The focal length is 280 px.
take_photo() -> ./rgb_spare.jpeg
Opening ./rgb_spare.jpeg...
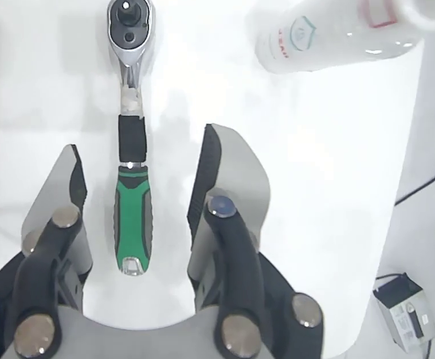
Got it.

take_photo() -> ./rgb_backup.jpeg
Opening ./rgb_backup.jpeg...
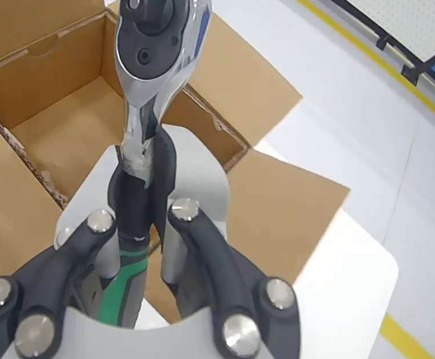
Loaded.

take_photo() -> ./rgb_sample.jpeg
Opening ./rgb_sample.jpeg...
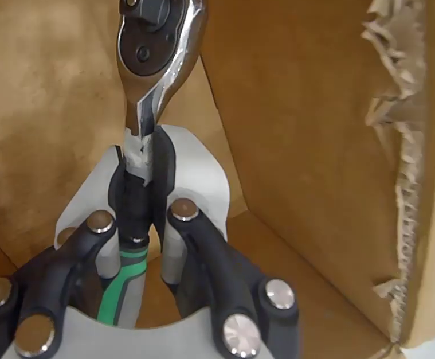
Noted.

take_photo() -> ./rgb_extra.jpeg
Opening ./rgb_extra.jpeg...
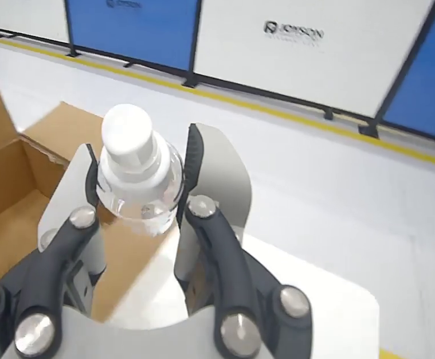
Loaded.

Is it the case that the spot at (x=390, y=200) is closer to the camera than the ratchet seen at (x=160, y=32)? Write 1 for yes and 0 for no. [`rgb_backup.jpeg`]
0
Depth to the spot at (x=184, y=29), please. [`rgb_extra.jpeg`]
About 2261 mm.
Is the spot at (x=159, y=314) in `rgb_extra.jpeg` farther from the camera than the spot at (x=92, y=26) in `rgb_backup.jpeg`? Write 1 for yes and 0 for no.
1
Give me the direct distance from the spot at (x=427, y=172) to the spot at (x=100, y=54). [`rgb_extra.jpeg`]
About 2846 mm.
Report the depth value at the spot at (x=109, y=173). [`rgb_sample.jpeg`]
About 100 mm.
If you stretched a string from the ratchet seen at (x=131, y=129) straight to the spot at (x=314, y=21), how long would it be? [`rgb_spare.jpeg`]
About 125 mm.
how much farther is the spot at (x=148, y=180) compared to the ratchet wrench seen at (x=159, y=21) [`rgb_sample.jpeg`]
About 28 mm.
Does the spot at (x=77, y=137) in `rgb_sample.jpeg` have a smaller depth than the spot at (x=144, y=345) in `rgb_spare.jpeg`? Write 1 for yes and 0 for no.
0
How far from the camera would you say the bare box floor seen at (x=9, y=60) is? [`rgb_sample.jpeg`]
About 153 mm.
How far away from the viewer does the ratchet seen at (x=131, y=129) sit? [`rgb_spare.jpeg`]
About 185 mm.
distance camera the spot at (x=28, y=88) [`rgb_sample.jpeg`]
About 167 mm.
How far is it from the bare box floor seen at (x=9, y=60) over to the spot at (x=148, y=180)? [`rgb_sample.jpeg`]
About 142 mm.
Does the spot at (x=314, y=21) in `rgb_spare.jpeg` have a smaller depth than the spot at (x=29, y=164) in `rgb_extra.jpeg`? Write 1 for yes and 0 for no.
1
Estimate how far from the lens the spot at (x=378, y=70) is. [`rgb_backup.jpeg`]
About 2008 mm.
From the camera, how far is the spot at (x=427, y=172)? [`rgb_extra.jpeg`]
About 1977 mm.
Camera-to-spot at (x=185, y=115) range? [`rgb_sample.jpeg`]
About 230 mm.
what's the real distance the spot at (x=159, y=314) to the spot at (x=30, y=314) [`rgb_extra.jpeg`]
About 447 mm.
